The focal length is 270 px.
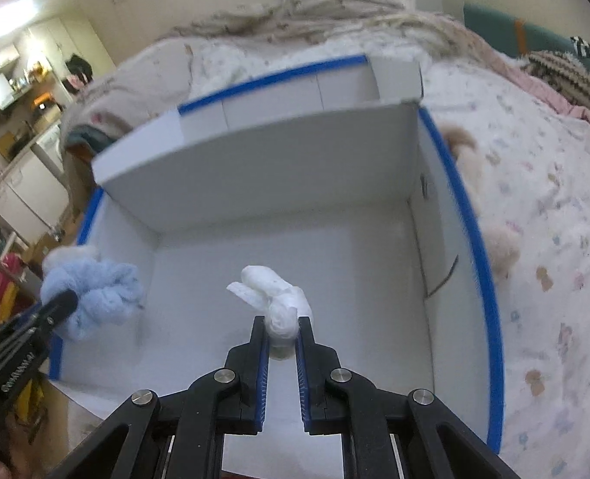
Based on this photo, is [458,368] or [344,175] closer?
[458,368]

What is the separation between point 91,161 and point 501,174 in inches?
29.94

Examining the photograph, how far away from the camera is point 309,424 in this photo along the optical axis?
5.9 cm

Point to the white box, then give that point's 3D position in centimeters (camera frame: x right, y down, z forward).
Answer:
(284, 161), at (-0.9, -6.9, 22.9)

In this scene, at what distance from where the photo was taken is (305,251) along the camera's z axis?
270mm

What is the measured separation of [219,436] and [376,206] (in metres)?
0.26

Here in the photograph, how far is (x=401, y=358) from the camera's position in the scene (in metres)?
0.20

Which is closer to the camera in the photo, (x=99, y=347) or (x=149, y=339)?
(x=99, y=347)

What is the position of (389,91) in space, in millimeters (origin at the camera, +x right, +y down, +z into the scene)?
(120, -188, 284)

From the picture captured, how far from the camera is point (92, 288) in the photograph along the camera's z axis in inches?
6.37

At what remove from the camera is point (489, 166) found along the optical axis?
0.993 feet

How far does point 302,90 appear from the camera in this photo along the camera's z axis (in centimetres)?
37.3

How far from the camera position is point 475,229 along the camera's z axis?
0.379 feet

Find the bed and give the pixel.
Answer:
[544, 261]

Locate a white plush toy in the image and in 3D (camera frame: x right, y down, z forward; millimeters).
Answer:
[271, 293], at (-12, 28, 135)

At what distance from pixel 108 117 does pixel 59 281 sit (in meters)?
0.47

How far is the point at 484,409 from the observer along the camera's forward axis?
83 mm

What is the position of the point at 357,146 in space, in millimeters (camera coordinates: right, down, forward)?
(52, -78, 210)

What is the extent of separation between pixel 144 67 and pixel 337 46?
65.1 centimetres

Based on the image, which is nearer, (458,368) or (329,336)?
(458,368)
